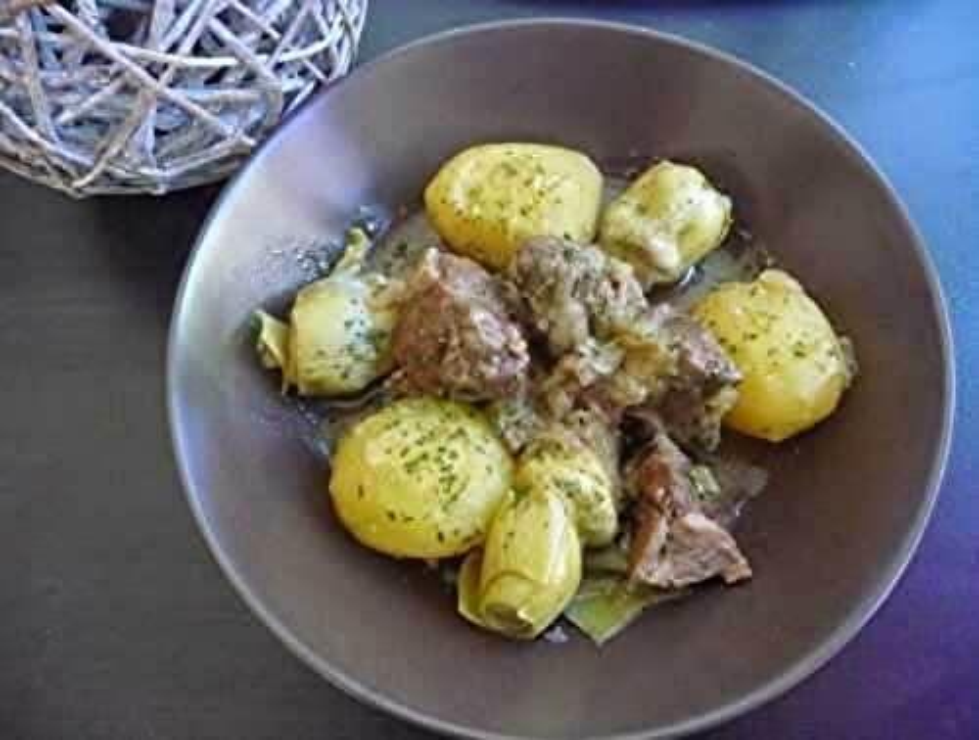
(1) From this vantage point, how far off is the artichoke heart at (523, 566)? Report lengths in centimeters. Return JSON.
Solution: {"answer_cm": 54.4}
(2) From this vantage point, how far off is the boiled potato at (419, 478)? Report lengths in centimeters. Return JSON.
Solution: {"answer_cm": 56.1}
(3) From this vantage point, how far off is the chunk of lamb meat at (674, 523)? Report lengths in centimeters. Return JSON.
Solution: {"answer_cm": 56.2}
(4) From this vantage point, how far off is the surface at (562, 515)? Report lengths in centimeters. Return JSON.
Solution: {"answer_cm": 55.3}
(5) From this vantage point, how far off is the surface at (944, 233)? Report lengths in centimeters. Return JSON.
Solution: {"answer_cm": 67.6}
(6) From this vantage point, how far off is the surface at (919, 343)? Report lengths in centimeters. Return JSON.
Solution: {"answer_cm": 58.8}
